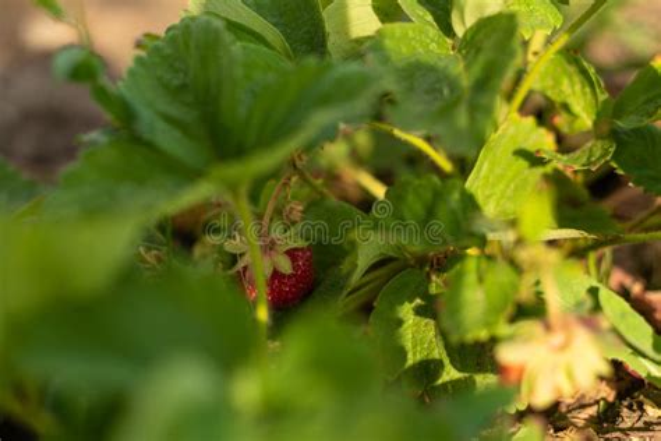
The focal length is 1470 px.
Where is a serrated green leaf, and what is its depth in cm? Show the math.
Position in the image: (236, 99)
Opposite edges: (122, 91), (367, 108)
Apparent size = sqrt((367 - 122)**2 + (108 - 91)**2) = 246 px
True size ~ 6.9 cm
Distance from the camera = focal length * true size / apparent size = 1470 * 6.9 / 246 = 41.2 cm
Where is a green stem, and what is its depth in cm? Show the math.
Position in the image: (254, 261)
Opposite edges: (241, 189), (265, 348)
Apparent size = sqrt((265 - 241)**2 + (348 - 189)**2) = 161 px
True size ~ 4.5 cm
Distance from the camera = focal length * true size / apparent size = 1470 * 4.5 / 161 = 41.1 cm
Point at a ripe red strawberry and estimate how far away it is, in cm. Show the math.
Position in the image: (286, 282)
Opposite edges: (250, 299), (313, 267)
Apparent size = sqrt((313 - 250)**2 + (299 - 267)**2) = 71 px
True size ~ 2.5 cm
Distance from the camera = focal length * true size / apparent size = 1470 * 2.5 / 71 = 51.8 cm
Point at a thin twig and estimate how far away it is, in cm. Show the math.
Position in the image: (419, 145)
Opposite edges: (370, 123), (453, 168)
Apparent size = sqrt((453 - 370)**2 + (168 - 123)**2) = 94 px
True size ~ 3.4 cm
Distance from the camera = focal length * true size / apparent size = 1470 * 3.4 / 94 = 53.2 cm
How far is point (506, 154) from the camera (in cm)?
52.7
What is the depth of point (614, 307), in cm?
46.6
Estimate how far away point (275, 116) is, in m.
0.406
